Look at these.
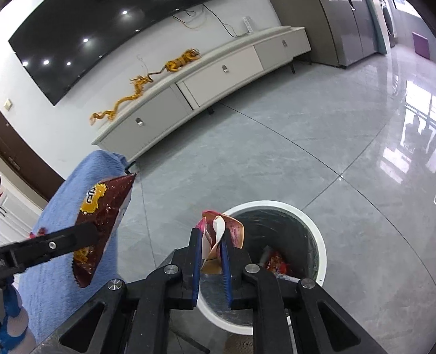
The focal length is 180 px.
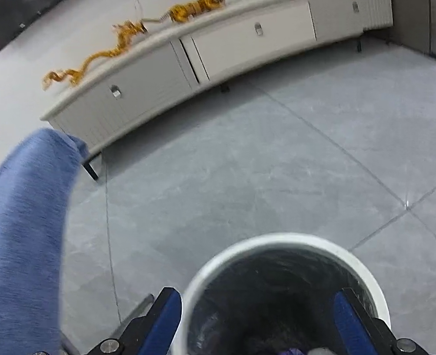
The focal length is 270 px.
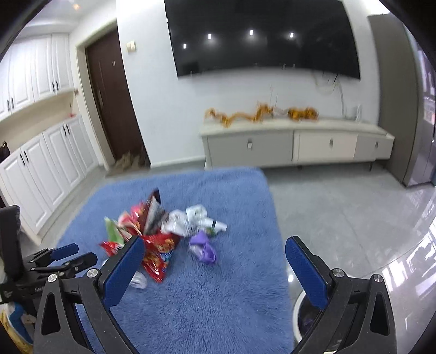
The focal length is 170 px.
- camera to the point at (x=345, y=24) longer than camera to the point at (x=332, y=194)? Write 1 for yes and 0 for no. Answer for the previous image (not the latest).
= 1
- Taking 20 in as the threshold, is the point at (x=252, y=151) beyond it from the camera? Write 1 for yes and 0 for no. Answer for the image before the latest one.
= 1
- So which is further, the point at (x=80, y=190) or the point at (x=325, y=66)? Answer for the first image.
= point at (x=325, y=66)
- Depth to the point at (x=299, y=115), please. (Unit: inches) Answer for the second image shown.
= 37.5
